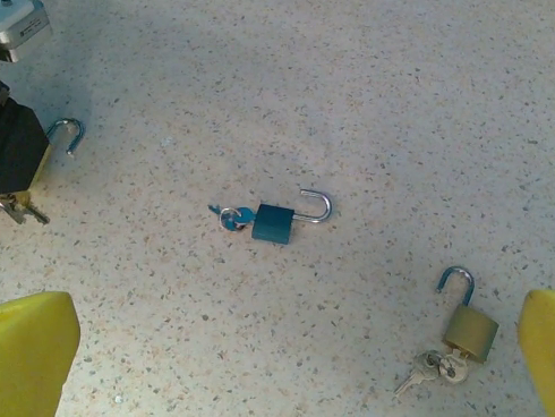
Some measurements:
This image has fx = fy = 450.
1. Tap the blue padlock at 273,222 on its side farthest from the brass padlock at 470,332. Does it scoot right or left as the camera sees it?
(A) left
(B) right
B
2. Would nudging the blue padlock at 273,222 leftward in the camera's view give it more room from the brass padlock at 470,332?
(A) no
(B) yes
B
